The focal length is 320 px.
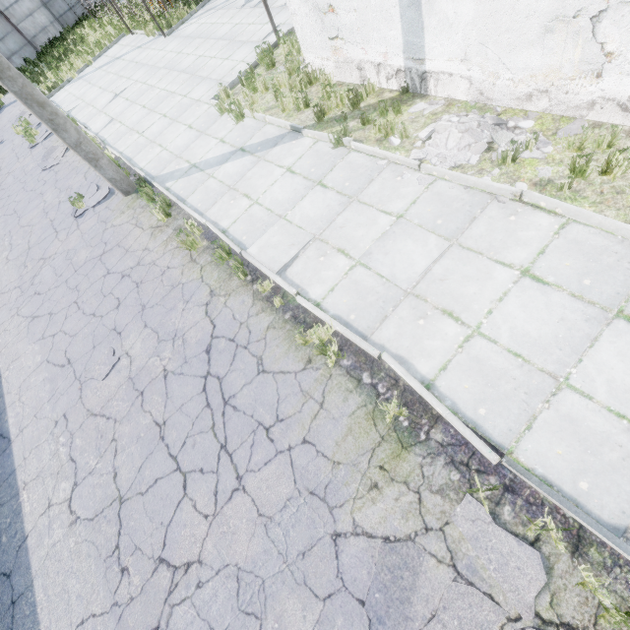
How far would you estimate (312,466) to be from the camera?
3838 millimetres

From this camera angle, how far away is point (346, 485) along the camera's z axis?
3.61 meters

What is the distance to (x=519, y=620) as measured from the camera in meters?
2.68

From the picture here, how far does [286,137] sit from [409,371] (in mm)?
6253

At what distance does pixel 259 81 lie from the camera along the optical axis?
8633 millimetres

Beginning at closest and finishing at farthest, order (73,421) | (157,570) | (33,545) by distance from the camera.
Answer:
(157,570) → (33,545) → (73,421)

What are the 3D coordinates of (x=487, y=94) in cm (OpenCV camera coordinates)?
(301, -385, 548)

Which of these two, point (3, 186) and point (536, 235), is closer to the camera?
point (536, 235)

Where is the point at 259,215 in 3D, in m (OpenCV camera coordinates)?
(-1.13, -2.04, 6.42)

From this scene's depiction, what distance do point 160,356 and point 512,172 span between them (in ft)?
21.2

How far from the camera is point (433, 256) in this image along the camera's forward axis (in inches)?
179

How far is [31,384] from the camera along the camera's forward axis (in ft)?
21.3

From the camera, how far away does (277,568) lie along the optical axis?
3.48 meters

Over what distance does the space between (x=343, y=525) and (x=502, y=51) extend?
7007mm

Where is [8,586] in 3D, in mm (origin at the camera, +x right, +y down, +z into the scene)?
(-4411, 3901, 4531)

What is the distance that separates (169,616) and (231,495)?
1377mm

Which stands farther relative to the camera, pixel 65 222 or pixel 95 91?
pixel 95 91

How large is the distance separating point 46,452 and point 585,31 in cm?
1021

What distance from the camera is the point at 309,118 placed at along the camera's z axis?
24.4 ft

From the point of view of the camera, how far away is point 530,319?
3742 millimetres

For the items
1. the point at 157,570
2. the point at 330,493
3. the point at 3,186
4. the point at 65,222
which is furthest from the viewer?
the point at 3,186

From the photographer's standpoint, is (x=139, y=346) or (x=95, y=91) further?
(x=95, y=91)

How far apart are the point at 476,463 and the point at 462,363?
108 centimetres
